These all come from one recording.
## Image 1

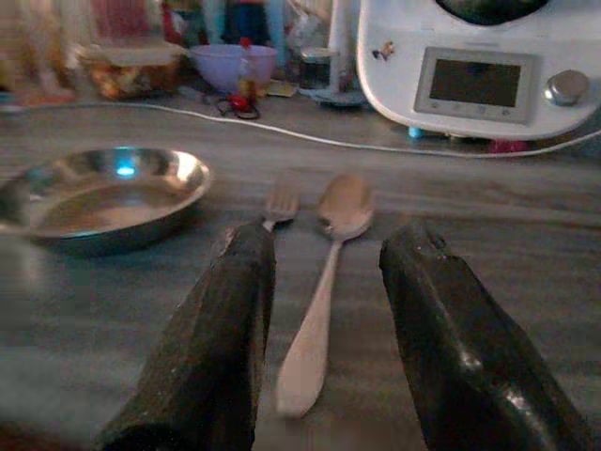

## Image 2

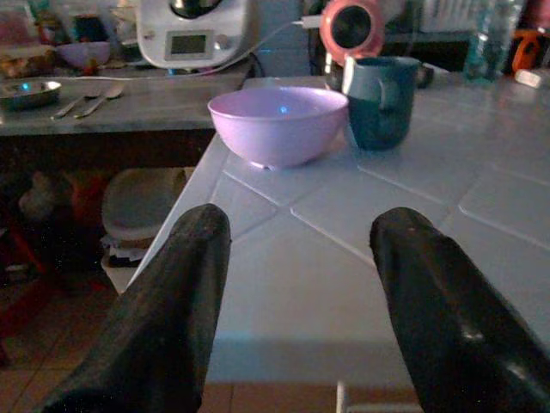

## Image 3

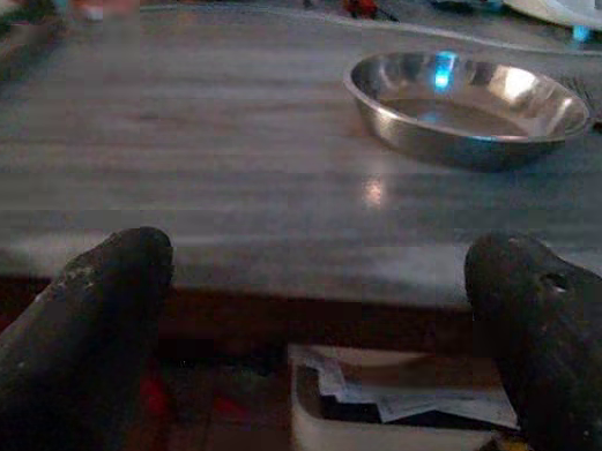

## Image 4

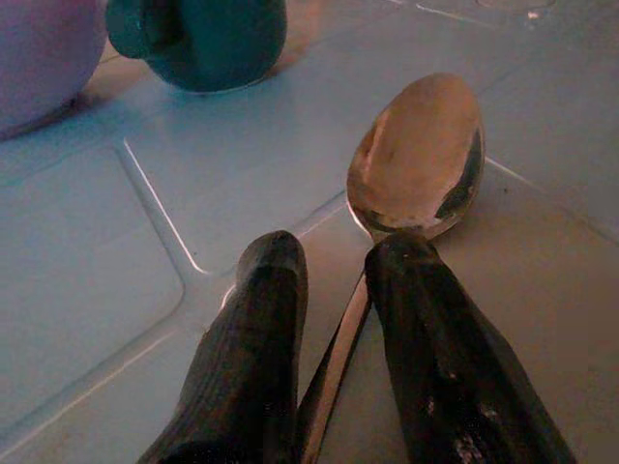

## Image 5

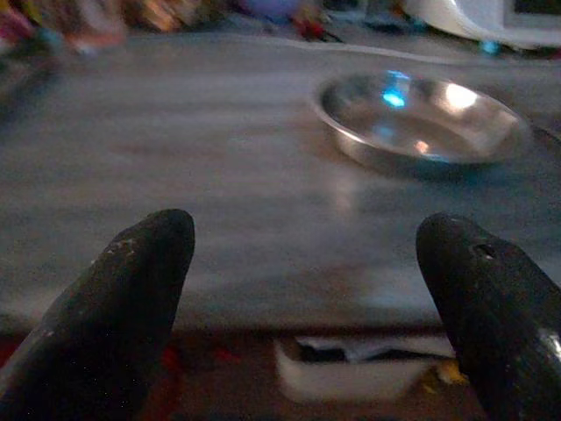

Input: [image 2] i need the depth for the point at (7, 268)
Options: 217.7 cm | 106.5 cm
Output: 106.5 cm
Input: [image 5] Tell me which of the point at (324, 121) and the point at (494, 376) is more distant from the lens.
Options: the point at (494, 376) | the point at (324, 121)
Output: the point at (324, 121)
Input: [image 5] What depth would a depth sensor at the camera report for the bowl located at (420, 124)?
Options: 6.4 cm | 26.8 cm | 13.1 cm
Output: 26.8 cm
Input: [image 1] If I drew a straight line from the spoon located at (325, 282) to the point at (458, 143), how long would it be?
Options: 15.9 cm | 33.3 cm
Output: 33.3 cm
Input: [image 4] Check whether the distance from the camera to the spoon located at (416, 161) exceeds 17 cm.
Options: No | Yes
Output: No
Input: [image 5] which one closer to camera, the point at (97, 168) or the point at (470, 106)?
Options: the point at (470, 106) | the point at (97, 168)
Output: the point at (97, 168)
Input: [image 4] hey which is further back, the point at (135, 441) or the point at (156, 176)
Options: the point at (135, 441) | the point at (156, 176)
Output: the point at (156, 176)
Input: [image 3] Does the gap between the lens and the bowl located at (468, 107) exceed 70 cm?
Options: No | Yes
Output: No
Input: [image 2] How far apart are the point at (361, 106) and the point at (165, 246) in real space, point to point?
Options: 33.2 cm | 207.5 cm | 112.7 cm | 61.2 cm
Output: 33.2 cm
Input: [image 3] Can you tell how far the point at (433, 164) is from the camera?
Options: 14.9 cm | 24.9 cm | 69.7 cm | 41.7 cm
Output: 24.9 cm
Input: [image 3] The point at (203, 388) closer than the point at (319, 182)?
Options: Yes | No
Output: No
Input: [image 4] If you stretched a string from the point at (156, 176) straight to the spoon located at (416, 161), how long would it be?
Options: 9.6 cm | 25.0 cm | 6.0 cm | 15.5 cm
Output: 9.6 cm
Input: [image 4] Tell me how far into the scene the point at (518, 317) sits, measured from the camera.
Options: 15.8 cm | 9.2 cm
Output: 9.2 cm
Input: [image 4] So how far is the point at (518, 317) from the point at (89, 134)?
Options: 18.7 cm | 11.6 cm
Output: 18.7 cm
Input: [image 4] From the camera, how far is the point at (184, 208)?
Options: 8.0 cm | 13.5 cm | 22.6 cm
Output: 13.5 cm
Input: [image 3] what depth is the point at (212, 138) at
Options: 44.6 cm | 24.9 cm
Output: 24.9 cm
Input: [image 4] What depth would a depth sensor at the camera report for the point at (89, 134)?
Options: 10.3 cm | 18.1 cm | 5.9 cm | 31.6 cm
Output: 18.1 cm
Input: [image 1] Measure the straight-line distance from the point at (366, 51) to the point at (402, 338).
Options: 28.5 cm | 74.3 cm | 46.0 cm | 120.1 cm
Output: 46.0 cm
